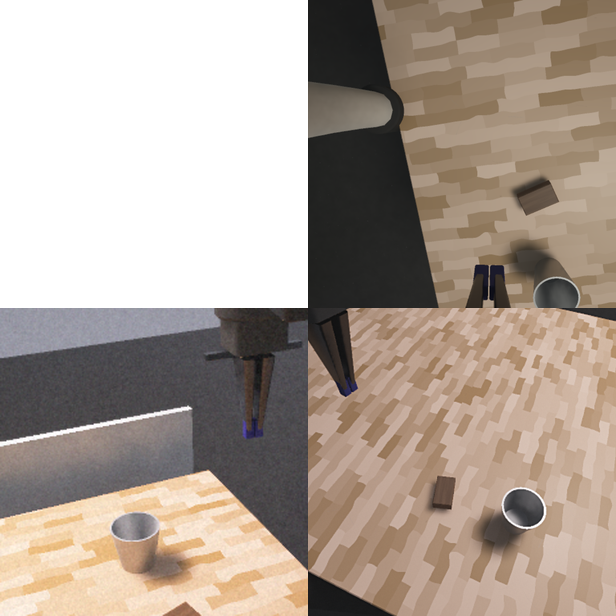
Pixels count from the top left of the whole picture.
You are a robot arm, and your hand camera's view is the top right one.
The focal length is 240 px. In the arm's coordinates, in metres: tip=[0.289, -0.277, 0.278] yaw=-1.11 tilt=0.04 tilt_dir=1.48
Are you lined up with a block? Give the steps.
Block: pixel (537, 197)
Going straight down, the gripper lands at: (498, 164)
Gap right in the picture ≈ 0.074 m
Gap up in the picture ≈ -0.055 m
Picture right, in the arm's axes = (cos(yaw), sin(yaw)) = (cos(-1.11), sin(-1.11)) = (0.445, -0.896)
Picture up, in the arm's axes = (-sin(yaw), cos(yaw)) = (0.896, 0.445)
Move = gap right · picture right + gap up · picture up = 0.074 · (0.445, -0.896) + (-0.055) · (0.896, 0.445) = (-0.016, -0.091) m
Target = tip + move = (0.289, -0.277) + (-0.016, -0.091) = (0.273, -0.368) m
Distance to move = √((-0.016)² + (-0.091)²) = 0.092 m
Lined up (within 0.02 m)? 0.092 ≥ 0.02, so no
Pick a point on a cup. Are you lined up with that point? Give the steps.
Cup: pixel (553, 287)
Going straight down, the gripper lands at: (498, 164)
Gap right in the picture ≈ 0.118 m
Gap up in the picture ≈ -0.244 m
Picture right, in the arm's axes = (cos(yaw), sin(yaw)) = (cos(-1.11), sin(-1.11)) = (0.445, -0.896)
Picture up, in the arm's axes = (-sin(yaw), cos(yaw)) = (0.896, 0.445)
Move = gap right · picture right + gap up · picture up = 0.118 · (0.445, -0.896) + (-0.244) · (0.896, 0.445) = (-0.166, -0.214) m
Target = tip + move = (0.289, -0.277) + (-0.166, -0.214) = (0.123, -0.491) m
Distance to move = √((-0.166)² + (-0.214)²) = 0.271 m
Lined up (within 0.02 m)? 0.271 ≥ 0.02, so no
